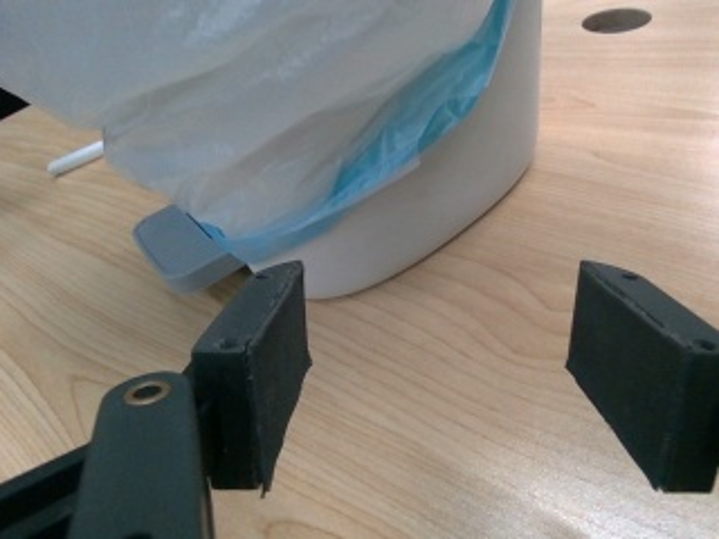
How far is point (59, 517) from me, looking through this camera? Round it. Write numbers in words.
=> six centimetres
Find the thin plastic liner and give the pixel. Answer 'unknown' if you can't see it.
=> (259, 102)
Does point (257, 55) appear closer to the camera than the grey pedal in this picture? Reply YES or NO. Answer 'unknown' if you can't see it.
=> YES
